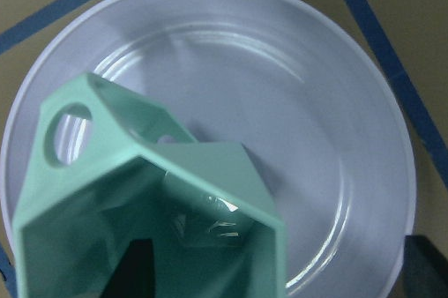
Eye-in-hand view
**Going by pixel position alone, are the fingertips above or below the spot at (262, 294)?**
above

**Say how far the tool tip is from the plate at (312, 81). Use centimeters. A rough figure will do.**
8 cm

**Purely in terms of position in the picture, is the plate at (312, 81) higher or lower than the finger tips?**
higher

